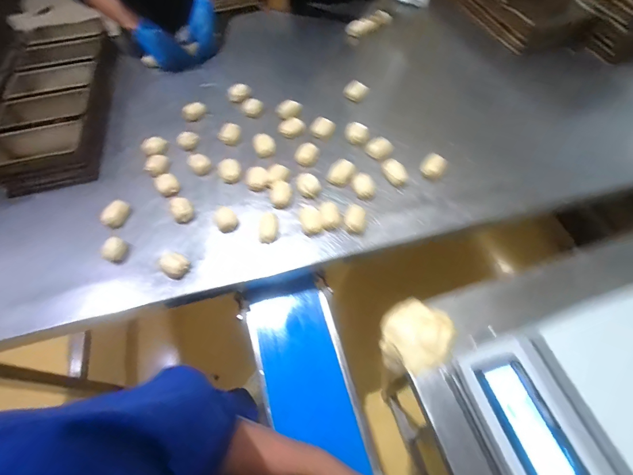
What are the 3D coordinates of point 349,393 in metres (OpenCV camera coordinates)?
(0.065, 0.300, 0.618)

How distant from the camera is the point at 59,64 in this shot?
2.897 feet

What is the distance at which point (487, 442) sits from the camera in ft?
1.306

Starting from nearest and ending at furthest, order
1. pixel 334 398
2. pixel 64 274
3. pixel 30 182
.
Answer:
pixel 334 398
pixel 64 274
pixel 30 182

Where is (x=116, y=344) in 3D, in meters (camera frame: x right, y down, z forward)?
(-0.809, 0.433, 1.302)

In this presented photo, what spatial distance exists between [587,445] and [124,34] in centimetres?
146.9

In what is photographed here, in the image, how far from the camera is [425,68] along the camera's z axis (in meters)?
0.843

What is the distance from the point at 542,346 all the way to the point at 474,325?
11.8 centimetres

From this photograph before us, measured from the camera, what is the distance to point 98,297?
0.670m

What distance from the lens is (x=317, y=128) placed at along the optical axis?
0.805m

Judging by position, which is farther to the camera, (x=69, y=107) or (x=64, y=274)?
(x=69, y=107)

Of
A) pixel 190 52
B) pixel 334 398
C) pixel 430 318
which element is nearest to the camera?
pixel 430 318

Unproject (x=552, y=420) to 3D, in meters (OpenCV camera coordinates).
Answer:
(0.265, 0.205, 0.359)

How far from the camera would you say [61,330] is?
2.081 ft

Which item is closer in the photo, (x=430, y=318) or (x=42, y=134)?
(x=430, y=318)

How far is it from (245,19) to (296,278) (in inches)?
35.21

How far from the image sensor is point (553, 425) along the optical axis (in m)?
0.358

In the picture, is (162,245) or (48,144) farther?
(48,144)

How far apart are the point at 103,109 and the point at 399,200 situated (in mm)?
813

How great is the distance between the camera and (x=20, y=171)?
0.756 metres

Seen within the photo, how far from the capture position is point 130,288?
659mm

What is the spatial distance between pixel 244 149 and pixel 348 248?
35.6 centimetres

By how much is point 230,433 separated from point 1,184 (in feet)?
2.939
